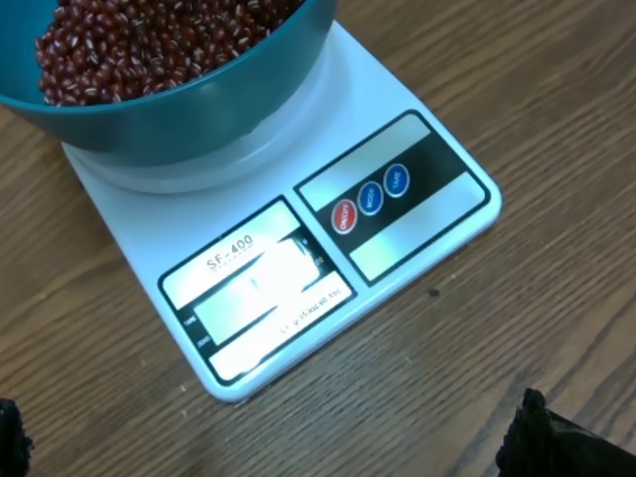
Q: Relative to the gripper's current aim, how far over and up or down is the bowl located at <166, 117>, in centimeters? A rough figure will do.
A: That's 3cm to the left and 4cm up.
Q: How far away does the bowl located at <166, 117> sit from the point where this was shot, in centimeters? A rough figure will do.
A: Maybe 16cm.
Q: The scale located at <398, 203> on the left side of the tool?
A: Nope.
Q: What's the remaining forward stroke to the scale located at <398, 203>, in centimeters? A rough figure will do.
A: The scale located at <398, 203> is 14cm ahead.
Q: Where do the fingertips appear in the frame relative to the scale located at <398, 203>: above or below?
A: The fingertips appear below the scale located at <398, 203> in the frame.
